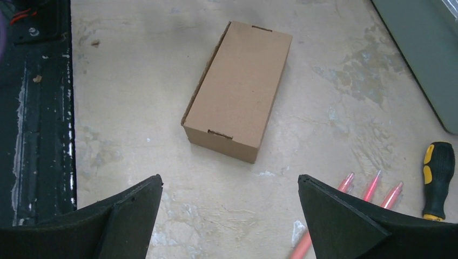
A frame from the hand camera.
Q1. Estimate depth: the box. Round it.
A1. ~11 inches

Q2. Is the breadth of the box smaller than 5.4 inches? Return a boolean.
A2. true

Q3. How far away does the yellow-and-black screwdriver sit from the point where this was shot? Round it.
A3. ~11 inches

